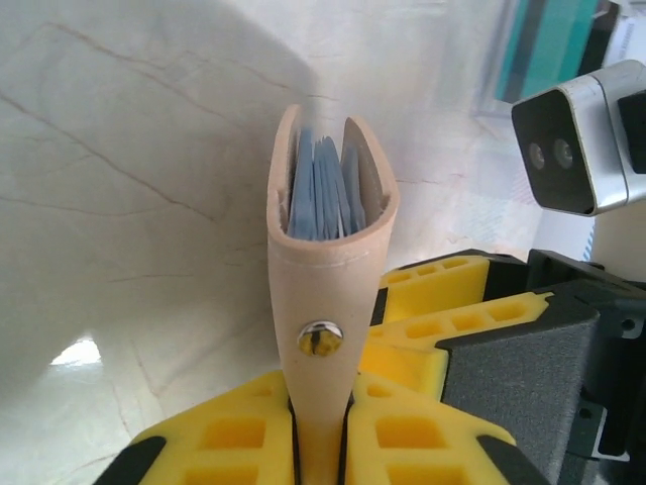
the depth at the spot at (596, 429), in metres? 0.106 m
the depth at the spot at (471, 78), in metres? 0.240 m
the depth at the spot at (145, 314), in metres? 0.101 m
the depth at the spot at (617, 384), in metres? 0.108 m
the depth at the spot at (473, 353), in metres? 0.098 m
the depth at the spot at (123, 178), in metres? 0.087 m
